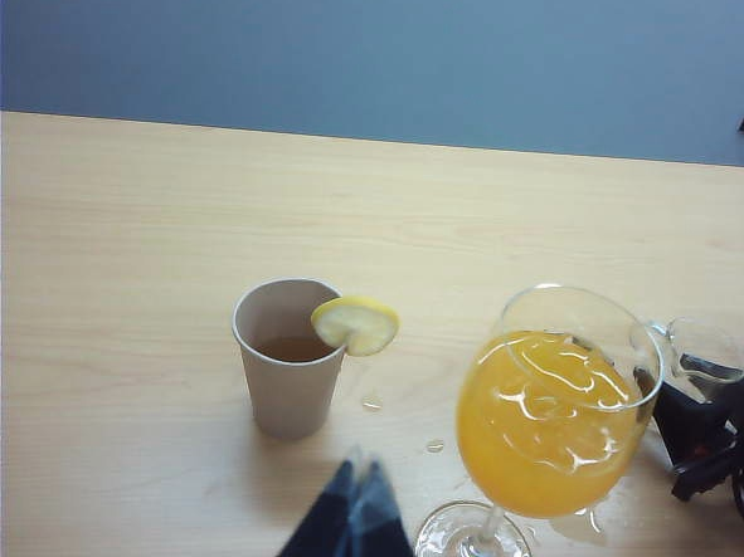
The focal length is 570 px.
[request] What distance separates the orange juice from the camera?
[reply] Somewhere near 23.8 cm.
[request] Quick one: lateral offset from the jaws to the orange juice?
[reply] Close to 6.5 cm right.
